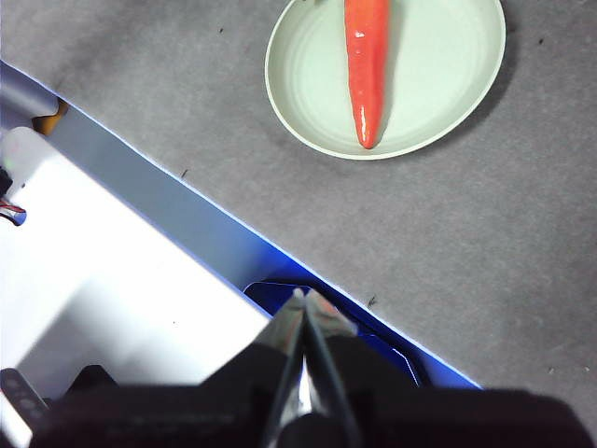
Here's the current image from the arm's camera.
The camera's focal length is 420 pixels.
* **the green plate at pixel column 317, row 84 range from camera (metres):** 0.389
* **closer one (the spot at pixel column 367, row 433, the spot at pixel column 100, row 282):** spot at pixel column 367, row 433
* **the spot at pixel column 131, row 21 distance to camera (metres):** 0.480
